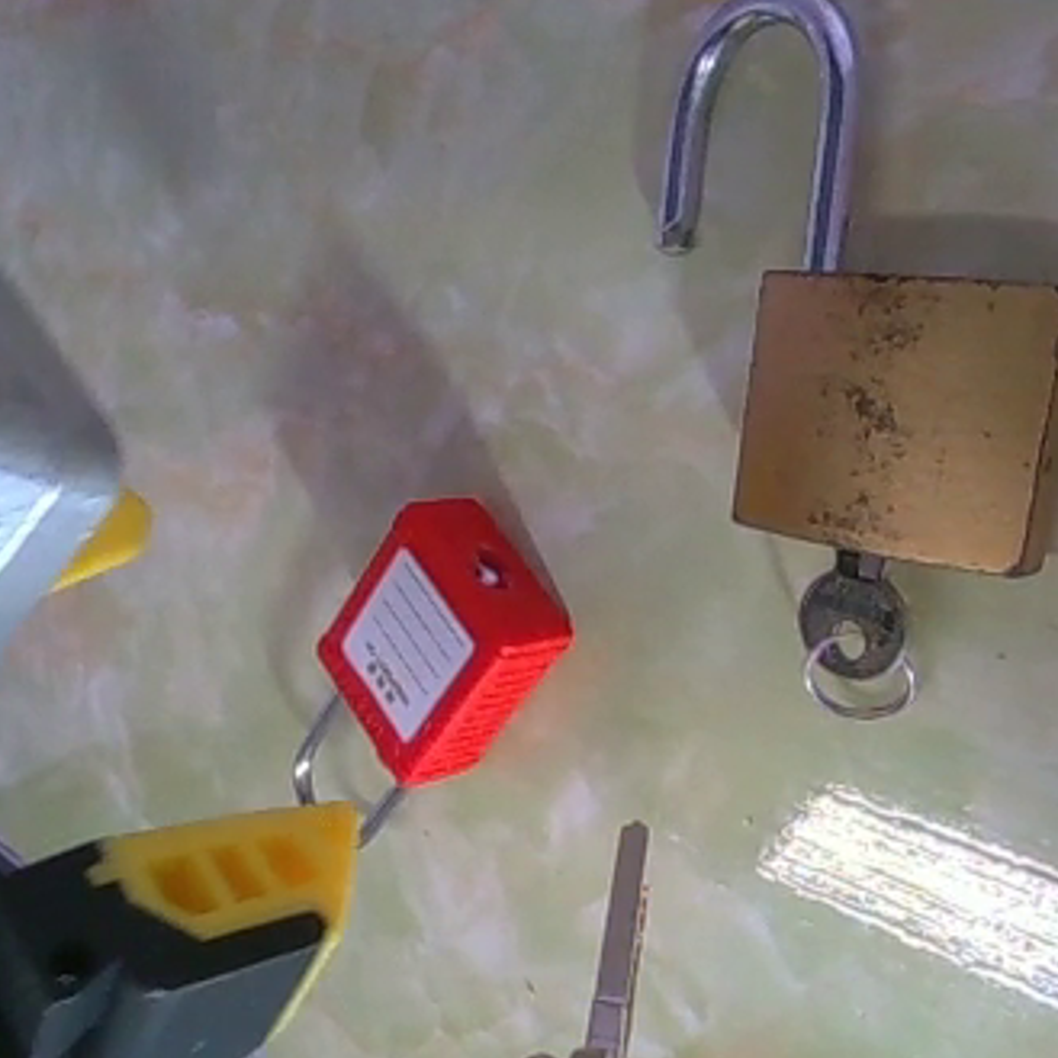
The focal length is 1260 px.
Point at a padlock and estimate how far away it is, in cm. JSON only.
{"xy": [448, 631], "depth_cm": 24.0}
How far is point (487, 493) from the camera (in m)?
0.255
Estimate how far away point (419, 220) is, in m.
0.257
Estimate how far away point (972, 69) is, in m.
0.178
